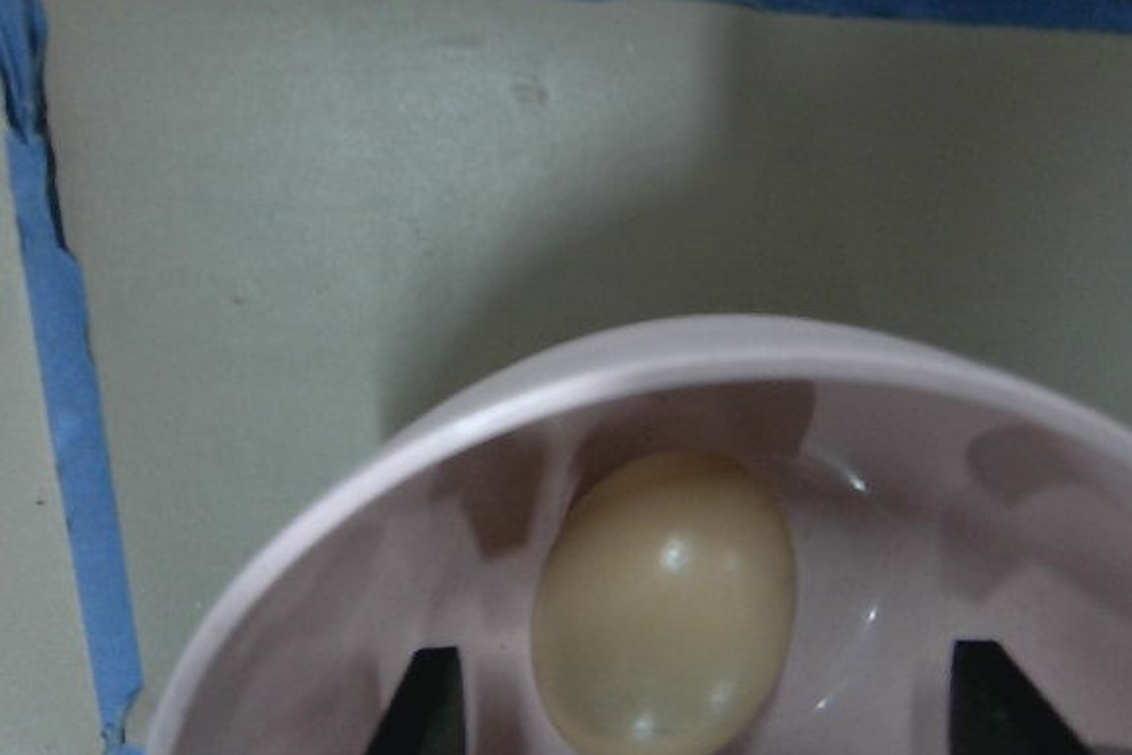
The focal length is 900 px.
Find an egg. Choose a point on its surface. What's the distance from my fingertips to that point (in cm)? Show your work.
Where the fingertips would meet: at (700, 677), depth ≈ 16.0 cm
Egg: at (661, 615), depth ≈ 14.2 cm
Forward = object depth - fingertip depth = 14.2 - 16.0 = -1.8 cm
Right of the fingertips ≈ -0.8 cm
Down from the fingertips ≈ -1.7 cm
Straight-line distance = √(forward² + right² + down²) = √((-1.8)² + (-0.8)² + (-1.7)²) = 2.6 cm
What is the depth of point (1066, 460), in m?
0.119
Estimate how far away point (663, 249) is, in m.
0.157
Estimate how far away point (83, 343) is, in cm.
16.0
